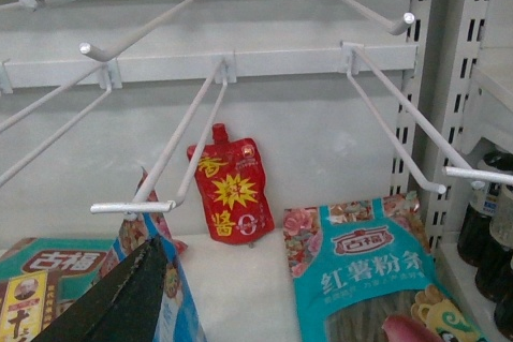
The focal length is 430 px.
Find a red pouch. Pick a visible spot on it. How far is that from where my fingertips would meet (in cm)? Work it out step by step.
Where the fingertips would meet: at (337, 259), depth ≈ 10.0 cm
Red pouch: at (231, 176), depth ≈ 58.4 cm
Ahead = object depth - fingertip depth = 58.4 - 10.0 = 48.4 cm
Right of the fingertips ≈ -10.1 cm
Down from the fingertips ≈ -0.3 cm
Straight-line distance = sqrt(ahead^2 + right^2 + down^2) = sqrt(48.4^2 + (-10.1)^2 + (-0.3)^2) = 49.4 cm
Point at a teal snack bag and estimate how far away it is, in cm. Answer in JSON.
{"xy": [389, 341], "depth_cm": 42.2}
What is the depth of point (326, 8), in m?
0.490
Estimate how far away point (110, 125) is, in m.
0.539
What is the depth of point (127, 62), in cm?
47.4
